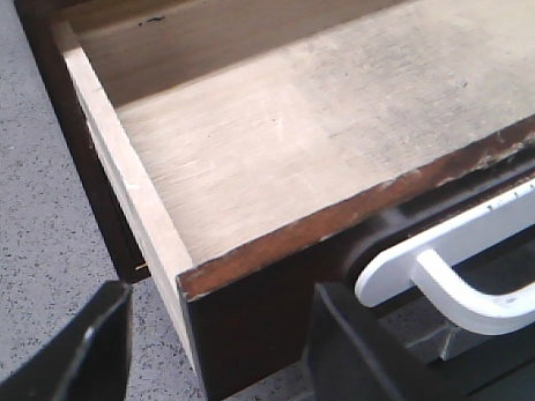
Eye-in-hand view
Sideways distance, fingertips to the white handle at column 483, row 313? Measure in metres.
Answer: 0.079 right
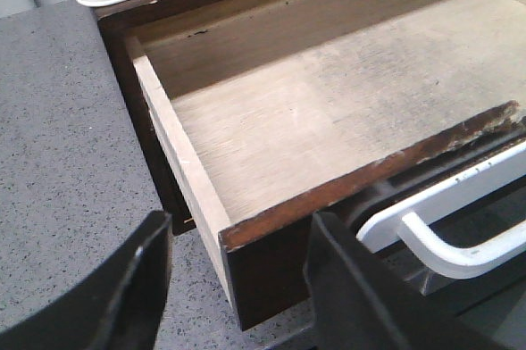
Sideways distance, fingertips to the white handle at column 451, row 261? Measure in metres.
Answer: 0.083 right
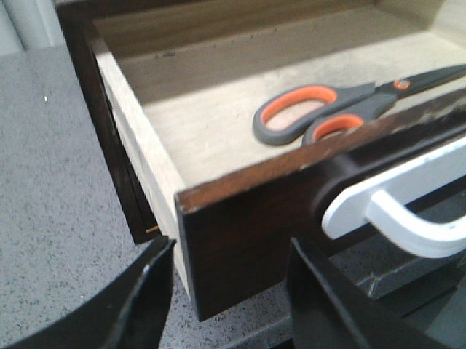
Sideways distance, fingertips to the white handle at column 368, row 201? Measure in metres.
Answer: 0.055 right
